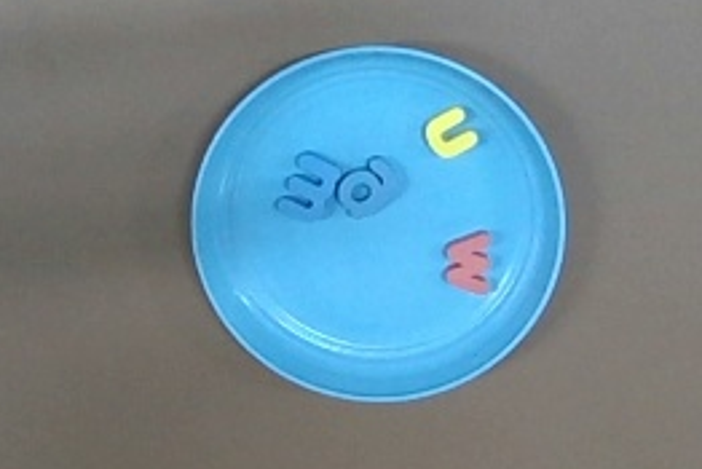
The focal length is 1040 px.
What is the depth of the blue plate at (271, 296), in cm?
55.5
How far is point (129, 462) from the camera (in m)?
0.618
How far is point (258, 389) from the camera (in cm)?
60.3
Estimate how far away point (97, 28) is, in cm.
55.5
